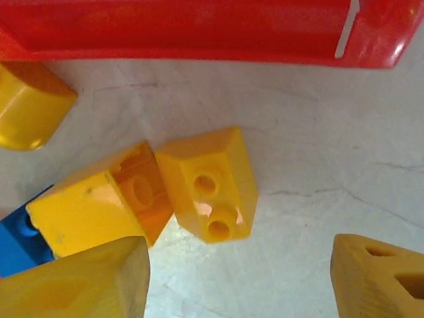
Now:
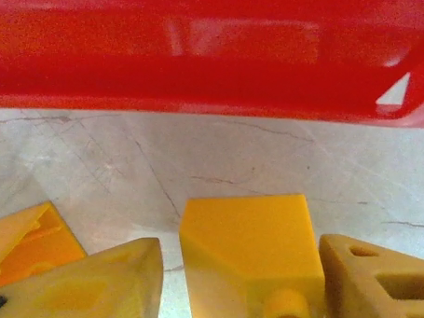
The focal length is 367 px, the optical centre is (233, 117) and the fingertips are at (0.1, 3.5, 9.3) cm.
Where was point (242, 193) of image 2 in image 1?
[270, 138]
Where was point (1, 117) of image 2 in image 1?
[116, 84]
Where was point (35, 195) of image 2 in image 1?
[132, 138]
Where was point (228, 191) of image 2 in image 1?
[260, 136]
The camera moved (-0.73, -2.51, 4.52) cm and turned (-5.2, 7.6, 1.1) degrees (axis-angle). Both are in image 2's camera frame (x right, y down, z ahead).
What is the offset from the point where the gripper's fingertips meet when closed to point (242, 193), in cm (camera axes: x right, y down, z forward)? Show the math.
Same point in image 1: (270, 138)
Lens distortion: small
With the camera's turn undone = (270, 138) rotated by (5.2, -7.6, -1.1) degrees = (221, 104)
Disparity in y = 104 - 193 = -89 px
Pixels from centre = 104 - 117 = -13 px
Depth = (focal length × move down - pixels from centre × move ahead) / disparity = (367 × (-2.51) - (-13) × 4.52) / (-89) = (-921.17 - (-58.76)) / (-89) = -862.41 / (-89) = 9.7 cm
Right of the camera = (x - centre x) × depth / focal length = (242 - 233) × 9.7 / 367 = 0.2 cm
Down from the camera = (y - centre y) × depth / focal length = (193 - 117) × 9.7 / 367 = 2.0 cm
Offset = (right, down, depth) - fingertips = (0.2, 2.0, 9.7) - (0.1, 3.5, 9.3) = (0.1, -1.5, 0.4) cm
Between the fingers? maybe
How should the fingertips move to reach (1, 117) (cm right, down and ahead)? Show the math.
Same point in image 1: (116, 84)
Lens distortion: small
With the camera's turn undone = (116, 84) rotated by (5.2, -7.6, -1.1) degrees = (57, 50)
Disparity in y = 50 - 117 = -67 px
Pixels from centre = 50 - 117 = -67 px
Depth = (focal length × move down - pixels from centre × move ahead) / disparity = (367 × (-2.51) - (-67) × 4.52) / (-67) = (-921.17 - (-302.84)) / (-67) = -618.33 / (-67) = 9.2 cm
Right of the camera = (x - centre x) × depth / focal length = (1 - 233) × 9.2 / 367 = -5.8 cm
Down from the camera = (y - centre y) × depth / focal length = (117 - 117) × 9.2 / 367 = 0.0 cm
Offset = (right, down, depth) - fingertips = (-5.8, 0.0, 9.2) - (0.1, 3.5, 9.3) = (-5.9, -3.5, -0.1) cm
Between the fingers? no
